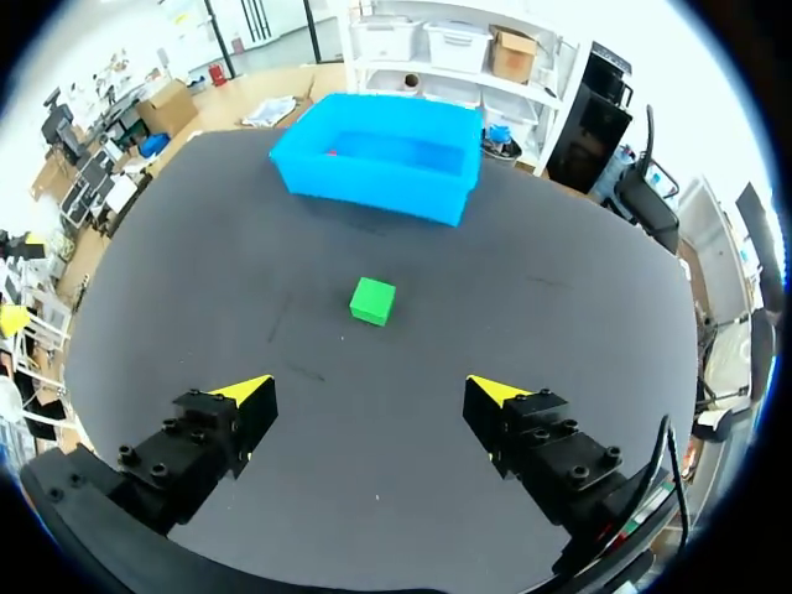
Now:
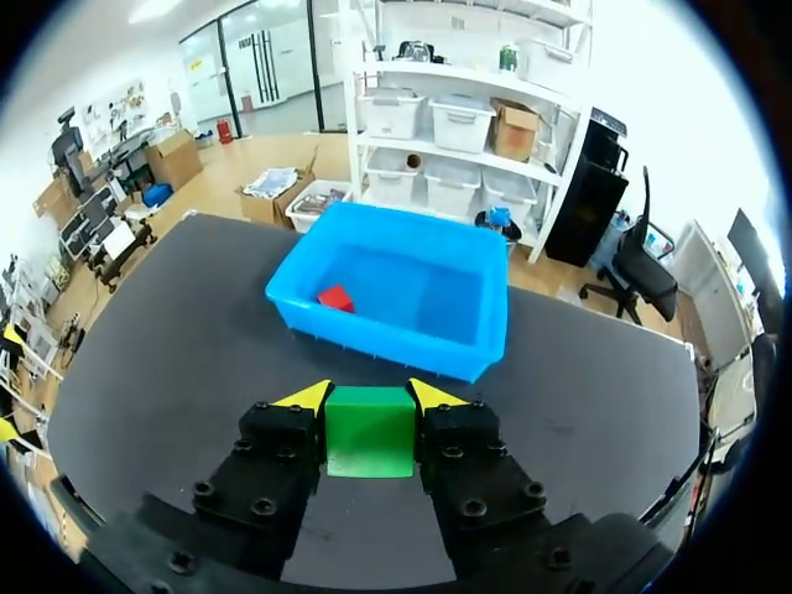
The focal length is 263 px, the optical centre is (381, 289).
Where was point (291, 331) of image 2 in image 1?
[293, 194]
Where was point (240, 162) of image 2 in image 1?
[236, 100]
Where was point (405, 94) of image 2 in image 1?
[400, 20]
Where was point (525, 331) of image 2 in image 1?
[508, 194]
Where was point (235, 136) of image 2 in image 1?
[229, 77]
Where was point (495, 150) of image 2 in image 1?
[493, 71]
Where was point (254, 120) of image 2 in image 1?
[247, 60]
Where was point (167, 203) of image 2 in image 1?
[165, 150]
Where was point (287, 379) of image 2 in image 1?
[289, 230]
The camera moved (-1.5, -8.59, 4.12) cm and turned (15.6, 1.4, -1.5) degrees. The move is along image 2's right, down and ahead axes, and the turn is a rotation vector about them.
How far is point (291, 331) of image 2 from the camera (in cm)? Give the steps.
Match in image 1: (293, 194)
Lens distortion: too large to triangulate
Depth by eye ≈ 28.8 cm
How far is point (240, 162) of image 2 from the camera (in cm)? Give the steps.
Match in image 1: (236, 100)
Lens distortion: too large to triangulate
Depth by eye ≈ 237.2 cm
